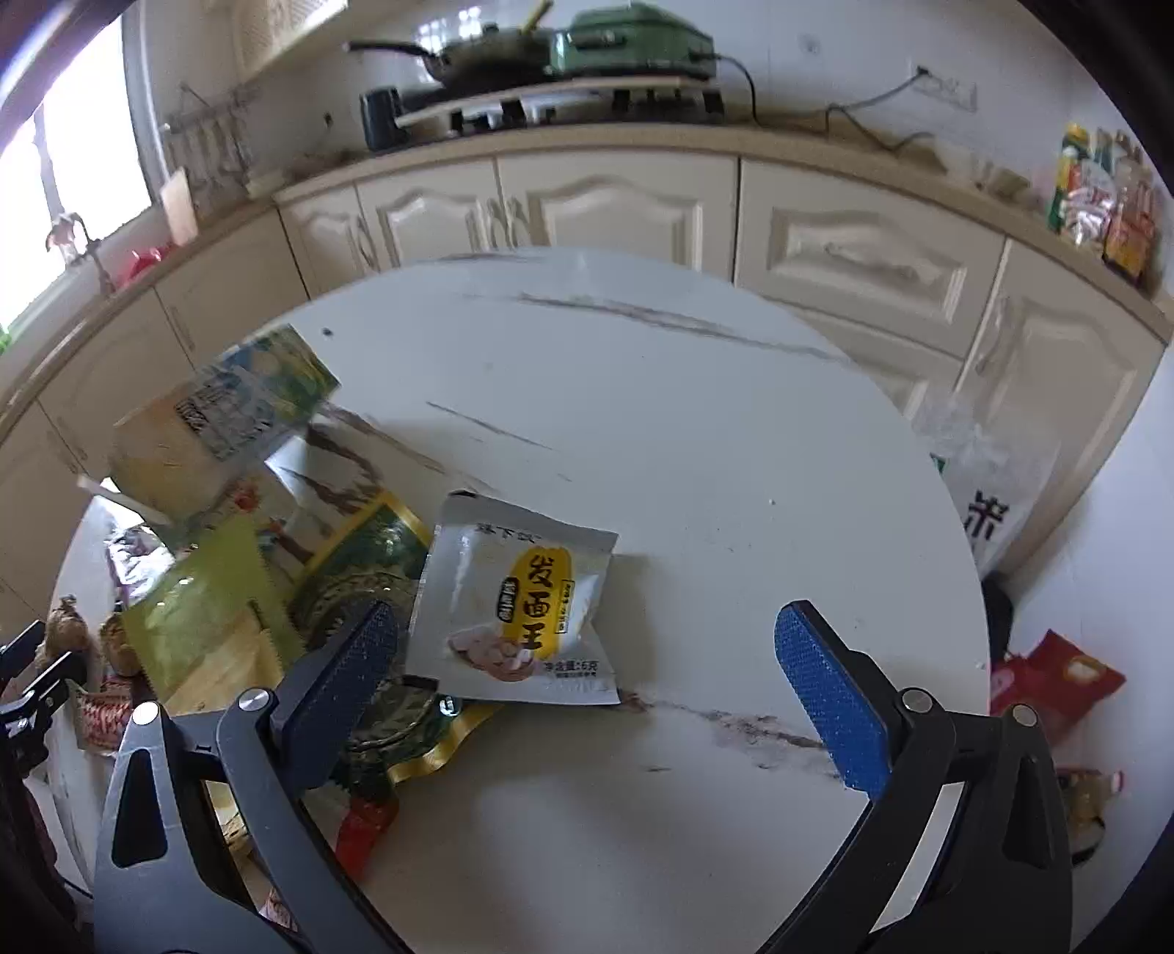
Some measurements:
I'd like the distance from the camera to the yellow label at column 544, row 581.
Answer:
Maybe 137 mm.
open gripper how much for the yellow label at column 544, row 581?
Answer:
It measures about 18 mm.
